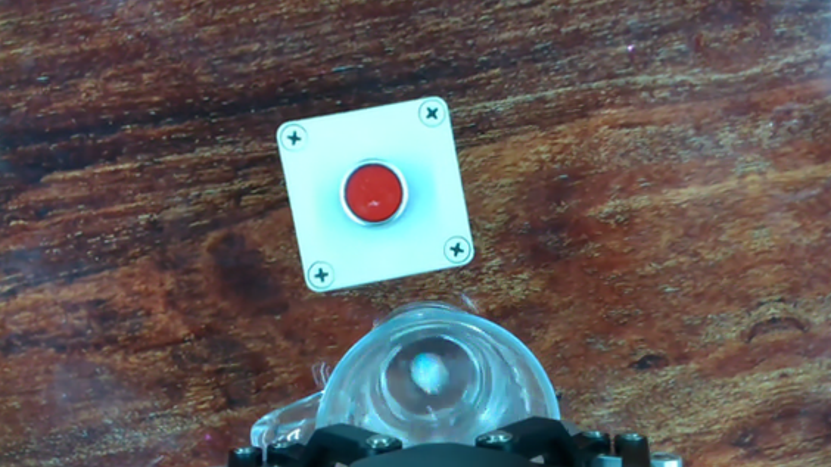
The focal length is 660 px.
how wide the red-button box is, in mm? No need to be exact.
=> 24 mm
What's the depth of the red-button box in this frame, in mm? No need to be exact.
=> 274 mm
